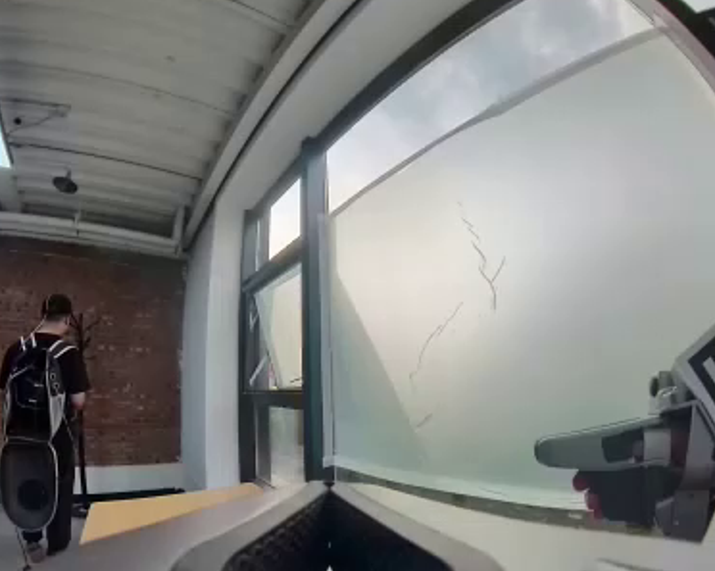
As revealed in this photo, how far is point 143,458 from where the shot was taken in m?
2.043

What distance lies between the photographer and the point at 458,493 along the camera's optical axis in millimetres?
768

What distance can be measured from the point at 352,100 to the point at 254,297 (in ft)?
4.898

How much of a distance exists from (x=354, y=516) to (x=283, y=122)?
1929 mm

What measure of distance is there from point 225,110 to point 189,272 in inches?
68.38

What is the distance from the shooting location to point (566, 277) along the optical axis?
28.06 inches

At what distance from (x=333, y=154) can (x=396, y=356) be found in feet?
4.254

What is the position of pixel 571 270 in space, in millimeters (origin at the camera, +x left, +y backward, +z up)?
(-572, -705, 59)

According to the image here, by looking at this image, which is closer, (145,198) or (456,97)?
(456,97)

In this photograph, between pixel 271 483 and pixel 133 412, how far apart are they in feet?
5.284

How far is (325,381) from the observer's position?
1314mm

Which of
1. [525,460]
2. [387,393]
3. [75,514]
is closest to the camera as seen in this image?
[525,460]

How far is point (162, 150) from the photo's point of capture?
1957 mm

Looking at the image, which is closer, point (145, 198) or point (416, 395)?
point (416, 395)

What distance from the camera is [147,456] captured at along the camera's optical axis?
207.6 cm

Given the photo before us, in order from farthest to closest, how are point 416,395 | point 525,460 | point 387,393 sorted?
point 387,393, point 416,395, point 525,460

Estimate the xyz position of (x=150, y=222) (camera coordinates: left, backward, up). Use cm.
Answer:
(225.3, -278.6, 78.8)

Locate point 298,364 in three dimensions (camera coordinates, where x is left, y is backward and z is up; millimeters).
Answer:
(360, -1714, -483)

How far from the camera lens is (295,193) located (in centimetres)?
208.9

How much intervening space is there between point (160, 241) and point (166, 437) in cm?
197.6

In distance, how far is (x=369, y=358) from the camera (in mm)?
1184

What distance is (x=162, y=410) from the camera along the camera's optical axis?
233.7 cm

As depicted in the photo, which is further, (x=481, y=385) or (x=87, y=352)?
(x=87, y=352)
